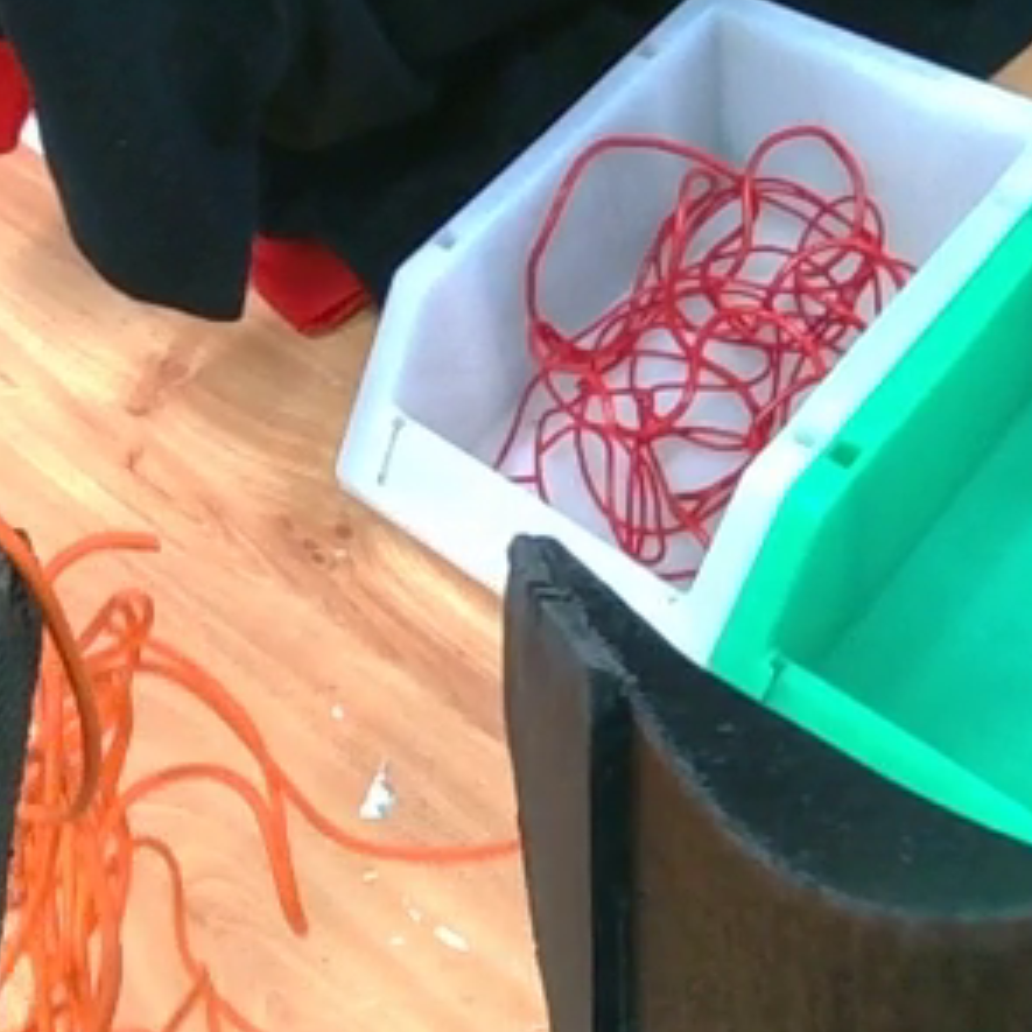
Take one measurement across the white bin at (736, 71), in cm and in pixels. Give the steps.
Actual size ≈ 18.6 cm
Opposite edges: (472, 576), (861, 41)
Size in the image = √((861 - 472)² + (576 - 41)²) = 661 px
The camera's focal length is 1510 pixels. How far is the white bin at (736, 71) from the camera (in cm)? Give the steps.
Depth = focal length · actual size / size in the image = 1510 · 18.6 / 661 = 42.5 cm
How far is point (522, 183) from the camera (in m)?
0.415
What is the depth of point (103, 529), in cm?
47.2
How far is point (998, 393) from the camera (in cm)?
39.5
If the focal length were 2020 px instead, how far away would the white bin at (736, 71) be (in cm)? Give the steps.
Depth = focal length · actual size / size in the image = 2020 · 18.6 / 661 = 56.8 cm
